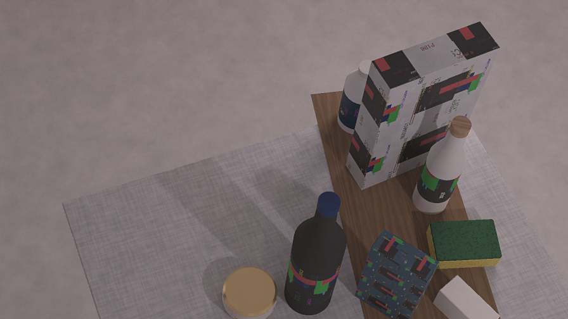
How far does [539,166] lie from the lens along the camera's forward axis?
8.780 feet

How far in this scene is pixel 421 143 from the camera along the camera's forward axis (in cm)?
151.7

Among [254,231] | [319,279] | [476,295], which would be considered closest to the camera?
[319,279]

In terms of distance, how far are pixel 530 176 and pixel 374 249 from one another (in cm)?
147.3

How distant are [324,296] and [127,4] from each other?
5.744 ft

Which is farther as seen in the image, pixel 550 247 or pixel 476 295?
pixel 550 247

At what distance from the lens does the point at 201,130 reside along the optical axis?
2.658 meters

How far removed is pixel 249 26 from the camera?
2878 mm

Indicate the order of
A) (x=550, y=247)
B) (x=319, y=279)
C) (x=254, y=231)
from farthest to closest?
(x=550, y=247), (x=254, y=231), (x=319, y=279)

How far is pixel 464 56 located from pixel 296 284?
0.421 meters

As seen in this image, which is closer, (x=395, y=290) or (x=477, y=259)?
(x=395, y=290)

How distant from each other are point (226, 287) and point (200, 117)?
4.332 ft

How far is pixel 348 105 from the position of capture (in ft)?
5.119

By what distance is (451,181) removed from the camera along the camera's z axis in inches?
57.27

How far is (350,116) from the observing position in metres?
1.579

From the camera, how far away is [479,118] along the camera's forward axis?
2.752 meters

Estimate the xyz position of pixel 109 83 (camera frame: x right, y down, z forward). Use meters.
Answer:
(-0.521, -0.228, 2.724)

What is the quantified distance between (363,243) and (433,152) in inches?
7.74

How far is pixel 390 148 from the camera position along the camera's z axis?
1476mm

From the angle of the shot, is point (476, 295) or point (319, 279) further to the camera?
point (476, 295)

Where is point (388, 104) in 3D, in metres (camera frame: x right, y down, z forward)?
(0.154, -0.081, 1.347)

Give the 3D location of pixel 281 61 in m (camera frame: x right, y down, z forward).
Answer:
(-0.009, -0.302, 2.813)

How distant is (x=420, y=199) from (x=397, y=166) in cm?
7.0
